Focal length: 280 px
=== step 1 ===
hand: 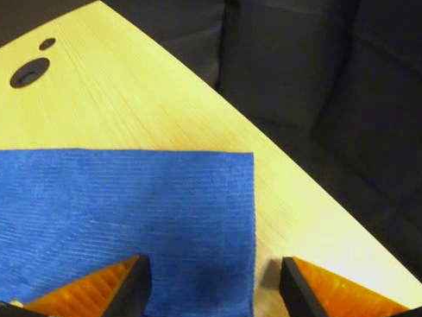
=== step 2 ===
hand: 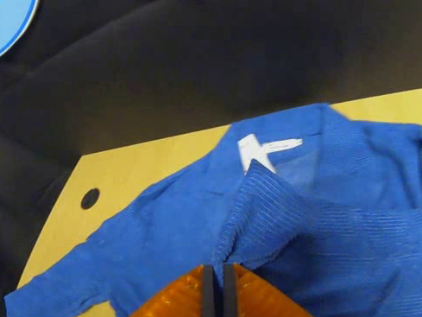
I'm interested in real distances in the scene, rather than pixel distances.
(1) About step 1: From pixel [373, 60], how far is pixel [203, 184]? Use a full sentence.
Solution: The direct distance between pixel [373, 60] and pixel [203, 184] works out to 0.419 m.
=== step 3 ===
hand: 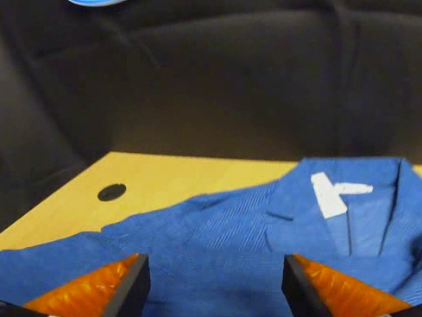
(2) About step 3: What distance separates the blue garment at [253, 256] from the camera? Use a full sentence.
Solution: The blue garment at [253, 256] lies at roughly 0.267 m from the camera.
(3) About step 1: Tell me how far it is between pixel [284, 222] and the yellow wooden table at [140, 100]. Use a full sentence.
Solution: The estimated distance from the yellow wooden table at [140, 100] to pixel [284, 222] is 0.154 m.
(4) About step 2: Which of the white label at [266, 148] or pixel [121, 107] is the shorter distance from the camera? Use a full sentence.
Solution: Of the two, the white label at [266, 148] and pixel [121, 107], the one nearest the camera is the white label at [266, 148].
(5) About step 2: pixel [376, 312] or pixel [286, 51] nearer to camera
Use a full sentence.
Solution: Checking pixel [376, 312] against pixel [286, 51], the one with less depth is pixel [376, 312].
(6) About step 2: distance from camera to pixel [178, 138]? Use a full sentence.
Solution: Pixel [178, 138] is at a depth of 0.510 m.
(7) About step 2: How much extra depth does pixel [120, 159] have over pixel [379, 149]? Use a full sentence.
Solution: The difference in camera distance, pixel [120, 159] minus pixel [379, 149], is 0.269 m.
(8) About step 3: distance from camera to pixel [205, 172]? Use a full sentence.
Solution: Pixel [205, 172] sits 0.462 m from the camera.
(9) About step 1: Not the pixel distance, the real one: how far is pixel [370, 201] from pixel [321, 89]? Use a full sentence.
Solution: Measured point to point, pixel [370, 201] and pixel [321, 89] are 0.330 m apart.
